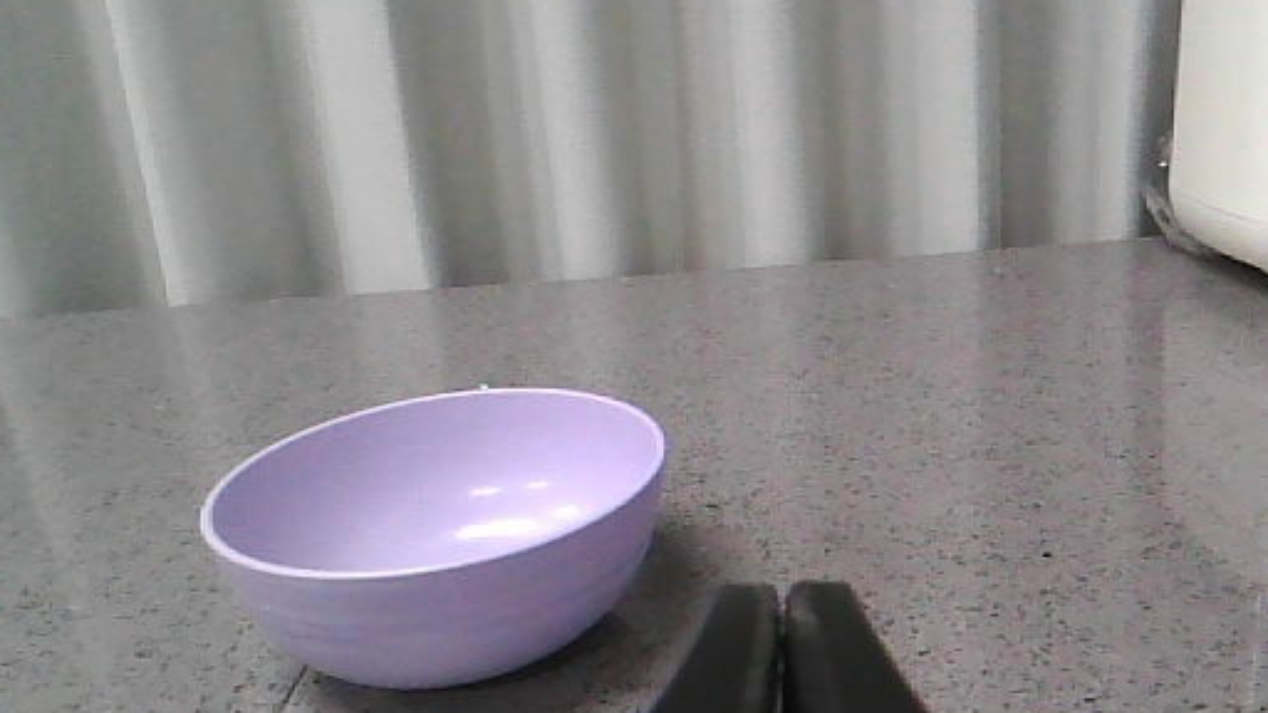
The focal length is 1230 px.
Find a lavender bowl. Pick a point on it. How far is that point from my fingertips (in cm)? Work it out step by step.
Where the fingertips would meet: at (785, 673), depth: about 12.0 cm
Lavender bowl: at (424, 540), depth: about 42.1 cm
Ahead = object depth - fingertip depth = 42.1 - 12.0 = 30.1 cm
Right of the fingertips: about -12.3 cm
Down from the fingertips: about 2.9 cm
Total distance = sqrt(ahead^2 + right^2 + down^2) = sqrt(30.1^2 + (-12.3)^2 + 2.9^2) = 32.6 cm
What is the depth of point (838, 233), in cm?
85.3
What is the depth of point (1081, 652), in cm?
36.5
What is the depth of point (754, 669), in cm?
9.7
